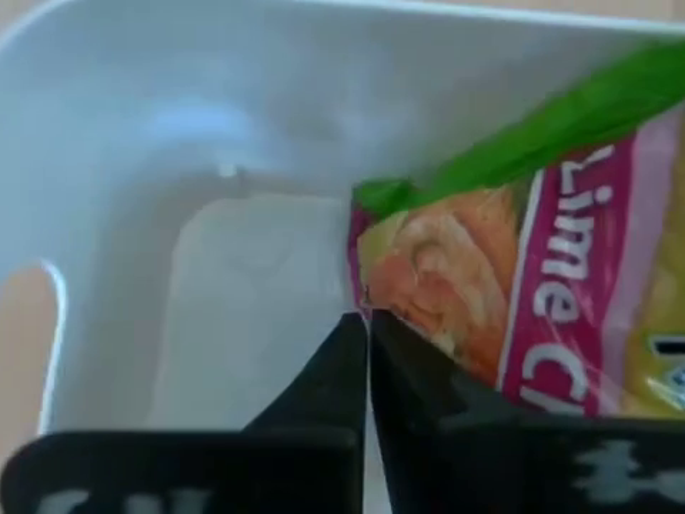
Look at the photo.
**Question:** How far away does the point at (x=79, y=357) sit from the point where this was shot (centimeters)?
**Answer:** Somewhere near 12.3 centimeters.

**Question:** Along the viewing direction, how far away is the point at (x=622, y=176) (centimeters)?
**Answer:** 8.4 centimeters, roughly.

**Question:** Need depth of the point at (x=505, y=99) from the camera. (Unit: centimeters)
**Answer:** Depth: 9.3 centimeters.

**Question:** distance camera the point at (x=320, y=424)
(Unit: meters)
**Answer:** Close to 0.060 meters.

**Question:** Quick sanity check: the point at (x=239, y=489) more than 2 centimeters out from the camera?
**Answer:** Yes

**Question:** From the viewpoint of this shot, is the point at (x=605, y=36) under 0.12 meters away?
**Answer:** Yes

